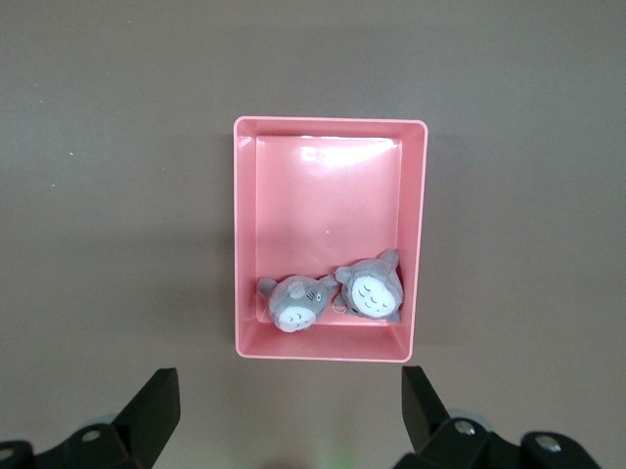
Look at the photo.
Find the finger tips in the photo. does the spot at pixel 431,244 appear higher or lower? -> Higher
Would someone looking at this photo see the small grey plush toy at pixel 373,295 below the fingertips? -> No
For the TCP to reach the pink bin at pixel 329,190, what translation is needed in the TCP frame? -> Right by 36 millimetres, then up by 81 millimetres, then forward by 425 millimetres
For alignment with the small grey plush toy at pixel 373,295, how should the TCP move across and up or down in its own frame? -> Right by 95 millimetres, then down by 65 millimetres
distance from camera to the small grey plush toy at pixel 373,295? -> 529 millimetres
